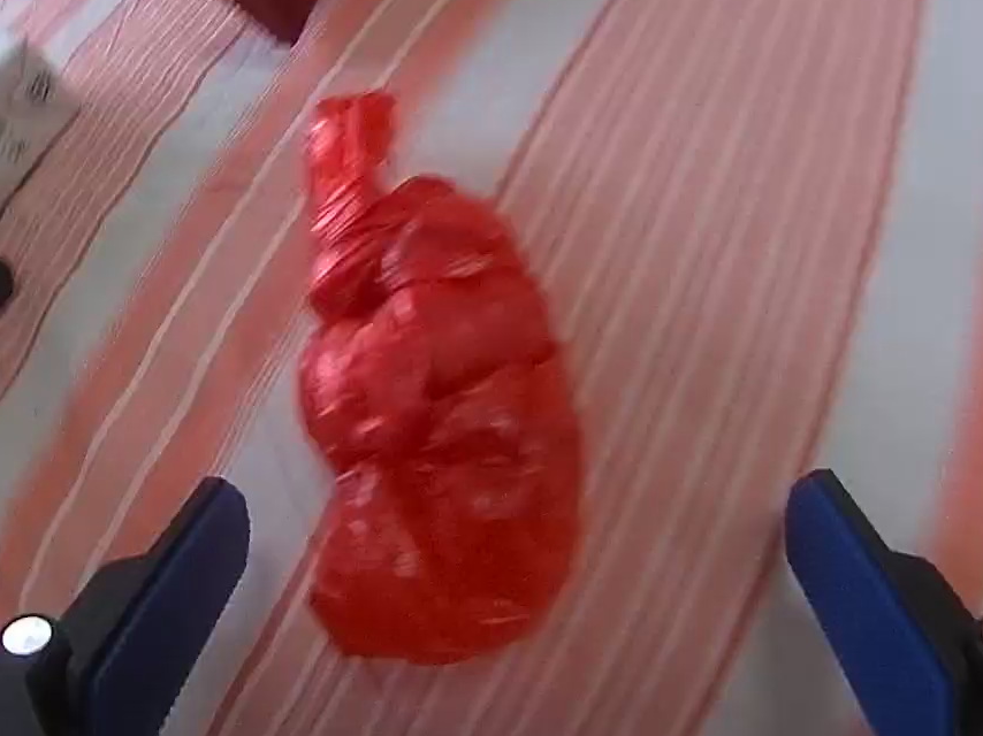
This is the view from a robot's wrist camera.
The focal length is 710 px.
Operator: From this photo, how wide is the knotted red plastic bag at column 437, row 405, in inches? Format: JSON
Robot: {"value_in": 2}
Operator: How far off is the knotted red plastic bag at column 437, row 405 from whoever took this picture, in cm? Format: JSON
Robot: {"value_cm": 11}
